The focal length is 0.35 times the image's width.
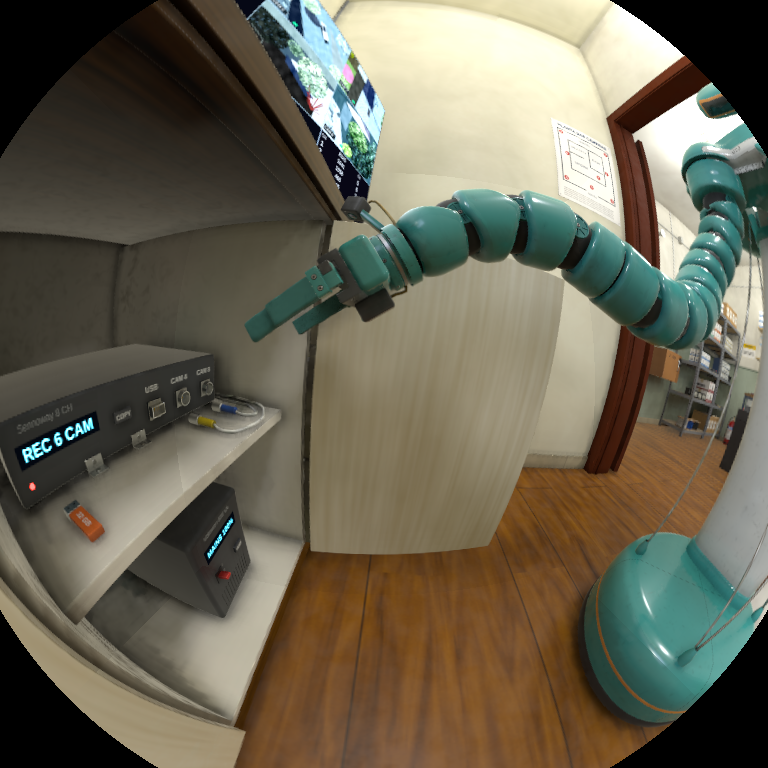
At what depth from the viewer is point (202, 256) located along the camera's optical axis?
370 mm

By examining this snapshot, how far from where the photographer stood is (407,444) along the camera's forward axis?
0.445m

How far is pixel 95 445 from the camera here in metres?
0.157

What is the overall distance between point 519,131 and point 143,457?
169.5cm

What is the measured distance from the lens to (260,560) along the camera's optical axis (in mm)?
416

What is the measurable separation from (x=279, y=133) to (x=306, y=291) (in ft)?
0.497

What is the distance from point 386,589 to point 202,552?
1.398 feet

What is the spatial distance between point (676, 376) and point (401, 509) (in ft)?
12.535

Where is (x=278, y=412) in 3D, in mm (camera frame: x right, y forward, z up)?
(-172, 414, -47)

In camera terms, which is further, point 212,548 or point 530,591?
point 530,591

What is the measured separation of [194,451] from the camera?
252mm

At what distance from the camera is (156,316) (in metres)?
0.399

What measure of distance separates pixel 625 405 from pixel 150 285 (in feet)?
6.090

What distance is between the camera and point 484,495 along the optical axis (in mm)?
500

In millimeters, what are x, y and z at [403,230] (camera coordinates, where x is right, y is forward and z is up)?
(19, 226, 146)

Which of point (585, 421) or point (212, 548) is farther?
point (585, 421)

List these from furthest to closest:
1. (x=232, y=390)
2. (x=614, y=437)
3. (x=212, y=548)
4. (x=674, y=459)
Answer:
(x=674, y=459)
(x=614, y=437)
(x=232, y=390)
(x=212, y=548)

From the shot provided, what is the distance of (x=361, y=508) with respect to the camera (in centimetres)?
46.9

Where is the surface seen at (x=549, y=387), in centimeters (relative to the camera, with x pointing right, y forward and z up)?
(74.7, 105.4, -1.6)

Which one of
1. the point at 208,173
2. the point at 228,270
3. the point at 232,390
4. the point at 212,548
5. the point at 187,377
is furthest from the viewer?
the point at 232,390

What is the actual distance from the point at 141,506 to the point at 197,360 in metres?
0.249

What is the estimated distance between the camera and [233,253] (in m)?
0.368

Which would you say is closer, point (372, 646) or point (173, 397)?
point (173, 397)
